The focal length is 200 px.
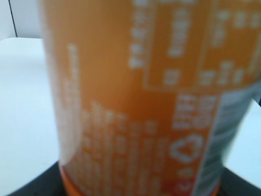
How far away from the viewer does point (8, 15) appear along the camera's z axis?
1.982 feet

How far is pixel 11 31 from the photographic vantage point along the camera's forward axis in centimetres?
61.9

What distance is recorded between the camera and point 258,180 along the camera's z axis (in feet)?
0.621
